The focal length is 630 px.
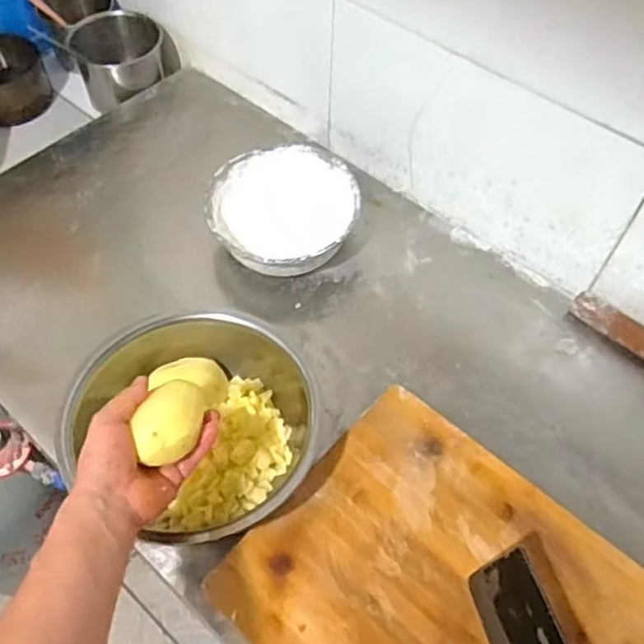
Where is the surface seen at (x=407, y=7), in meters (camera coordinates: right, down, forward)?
(0.100, -0.368, 0.737)

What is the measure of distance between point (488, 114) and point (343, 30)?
9.07 inches

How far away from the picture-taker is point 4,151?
105.9 cm

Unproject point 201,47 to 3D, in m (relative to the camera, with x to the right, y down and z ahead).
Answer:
(-0.204, -0.463, 1.064)

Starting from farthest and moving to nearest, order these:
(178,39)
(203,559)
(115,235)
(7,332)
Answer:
(178,39) → (115,235) → (7,332) → (203,559)

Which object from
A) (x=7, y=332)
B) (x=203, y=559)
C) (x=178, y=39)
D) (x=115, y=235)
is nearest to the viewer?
(x=203, y=559)

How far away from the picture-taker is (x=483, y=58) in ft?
2.349

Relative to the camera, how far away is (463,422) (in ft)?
2.462

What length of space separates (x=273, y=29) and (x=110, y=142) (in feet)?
1.024

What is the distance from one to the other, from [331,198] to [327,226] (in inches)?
1.89

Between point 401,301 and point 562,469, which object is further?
point 401,301

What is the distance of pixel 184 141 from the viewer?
0.993 metres

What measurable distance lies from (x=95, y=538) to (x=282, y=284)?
0.467m

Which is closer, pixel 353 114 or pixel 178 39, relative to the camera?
pixel 353 114

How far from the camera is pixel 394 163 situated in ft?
3.010

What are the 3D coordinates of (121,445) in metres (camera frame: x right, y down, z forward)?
(-0.165, 0.101, 0.518)

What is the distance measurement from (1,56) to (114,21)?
0.721 feet

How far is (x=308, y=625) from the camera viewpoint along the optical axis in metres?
0.598

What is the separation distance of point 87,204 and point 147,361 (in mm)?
316

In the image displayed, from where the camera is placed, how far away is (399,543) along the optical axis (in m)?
0.644

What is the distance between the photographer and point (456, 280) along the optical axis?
84.4 centimetres

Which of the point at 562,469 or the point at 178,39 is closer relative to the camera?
the point at 562,469

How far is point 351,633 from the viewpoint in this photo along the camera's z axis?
596mm
